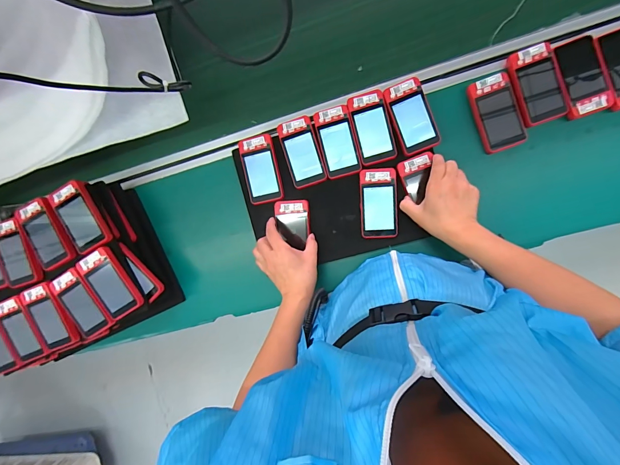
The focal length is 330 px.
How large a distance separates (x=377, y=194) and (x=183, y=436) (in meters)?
0.44

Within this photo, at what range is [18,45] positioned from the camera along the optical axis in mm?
510

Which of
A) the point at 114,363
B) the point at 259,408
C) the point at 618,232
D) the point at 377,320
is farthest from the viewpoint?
the point at 114,363

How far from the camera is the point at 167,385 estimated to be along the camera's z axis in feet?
5.07

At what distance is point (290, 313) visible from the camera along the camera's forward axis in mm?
499

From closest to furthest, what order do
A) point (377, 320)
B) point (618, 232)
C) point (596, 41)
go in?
point (377, 320) < point (596, 41) < point (618, 232)

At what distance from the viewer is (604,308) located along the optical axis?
0.35m

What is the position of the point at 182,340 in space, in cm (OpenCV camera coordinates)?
(-61.0, 51.8, 156.2)

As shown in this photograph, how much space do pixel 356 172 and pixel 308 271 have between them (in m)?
0.19

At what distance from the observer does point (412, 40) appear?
22.78 inches

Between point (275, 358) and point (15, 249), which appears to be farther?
point (15, 249)

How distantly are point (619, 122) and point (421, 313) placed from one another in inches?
19.43

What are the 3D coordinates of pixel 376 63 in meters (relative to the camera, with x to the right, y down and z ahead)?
(0.122, -0.307, 0.593)

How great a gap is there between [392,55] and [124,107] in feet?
1.50

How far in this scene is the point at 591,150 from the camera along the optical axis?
21.23 inches

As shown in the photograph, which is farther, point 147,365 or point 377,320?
point 147,365

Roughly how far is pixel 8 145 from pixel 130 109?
241mm

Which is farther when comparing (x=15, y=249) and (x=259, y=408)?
(x=15, y=249)

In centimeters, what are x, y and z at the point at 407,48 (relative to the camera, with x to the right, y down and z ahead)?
(17.3, -32.7, 58.0)

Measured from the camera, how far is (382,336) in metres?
0.31

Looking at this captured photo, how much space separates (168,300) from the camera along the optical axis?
2.056 feet

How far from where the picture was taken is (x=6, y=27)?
52.3 centimetres

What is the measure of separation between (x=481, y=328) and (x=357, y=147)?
0.41m
